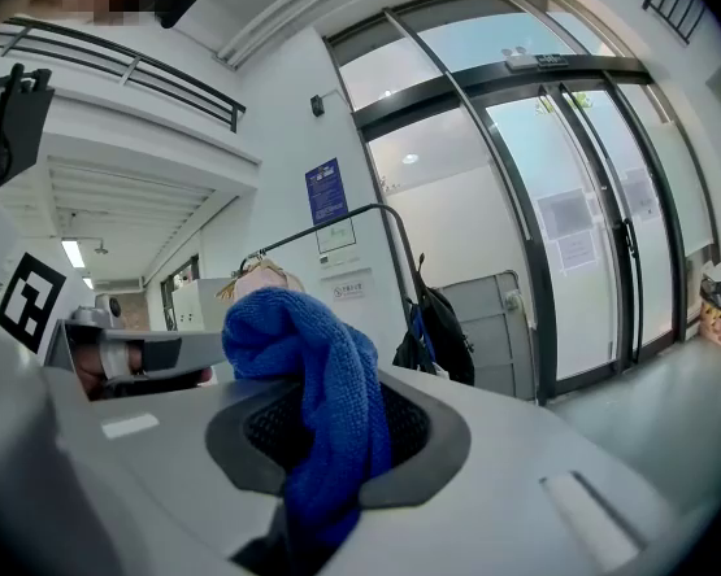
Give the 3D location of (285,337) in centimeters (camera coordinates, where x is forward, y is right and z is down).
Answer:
(8.0, -3.2, 2.2)

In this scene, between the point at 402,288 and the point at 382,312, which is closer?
the point at 382,312

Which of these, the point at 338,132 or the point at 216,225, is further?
the point at 216,225

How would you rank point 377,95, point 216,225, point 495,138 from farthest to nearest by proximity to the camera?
point 216,225
point 377,95
point 495,138

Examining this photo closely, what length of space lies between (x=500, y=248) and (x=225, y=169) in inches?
89.50

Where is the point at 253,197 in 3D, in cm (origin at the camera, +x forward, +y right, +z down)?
(161.6, -102.8, -86.3)

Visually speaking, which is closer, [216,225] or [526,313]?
[526,313]

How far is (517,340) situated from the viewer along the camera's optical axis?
1.16 meters

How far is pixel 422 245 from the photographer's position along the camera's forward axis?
1.40m

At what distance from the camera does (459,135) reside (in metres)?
1.19

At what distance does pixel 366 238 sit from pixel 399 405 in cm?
119.7

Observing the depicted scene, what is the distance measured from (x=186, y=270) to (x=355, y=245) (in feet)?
11.16

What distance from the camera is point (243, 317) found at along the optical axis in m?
0.08

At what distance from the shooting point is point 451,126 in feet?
3.92

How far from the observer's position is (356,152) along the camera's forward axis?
1.26 meters

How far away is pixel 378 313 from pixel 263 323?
48.13 inches

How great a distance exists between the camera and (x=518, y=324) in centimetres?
115.4

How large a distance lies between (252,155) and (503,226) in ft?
7.26

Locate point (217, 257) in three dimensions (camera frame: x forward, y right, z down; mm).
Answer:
(1969, -1689, -334)

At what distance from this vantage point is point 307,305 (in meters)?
0.08

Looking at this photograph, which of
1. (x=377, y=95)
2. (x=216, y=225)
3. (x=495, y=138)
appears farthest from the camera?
(x=216, y=225)

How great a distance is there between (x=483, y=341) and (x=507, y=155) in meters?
1.32

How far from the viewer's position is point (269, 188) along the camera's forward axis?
4.988ft
